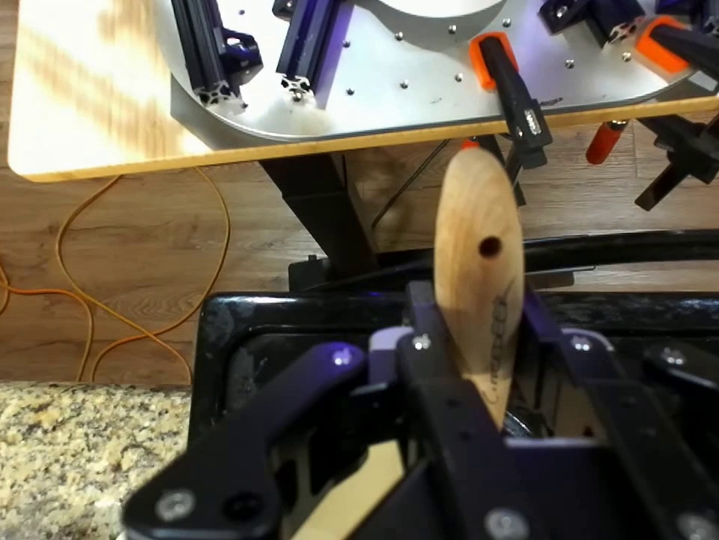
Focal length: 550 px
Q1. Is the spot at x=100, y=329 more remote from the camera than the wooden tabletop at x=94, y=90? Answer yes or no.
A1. Yes.

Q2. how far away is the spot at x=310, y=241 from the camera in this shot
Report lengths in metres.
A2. 1.328 m.

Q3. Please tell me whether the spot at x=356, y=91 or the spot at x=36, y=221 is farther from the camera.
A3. The spot at x=36, y=221.

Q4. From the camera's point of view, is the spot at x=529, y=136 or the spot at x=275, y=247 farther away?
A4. The spot at x=275, y=247.

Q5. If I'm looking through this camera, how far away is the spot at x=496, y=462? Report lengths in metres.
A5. 0.080 m.

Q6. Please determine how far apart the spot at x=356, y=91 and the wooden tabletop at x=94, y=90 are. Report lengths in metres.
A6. 0.212 m.

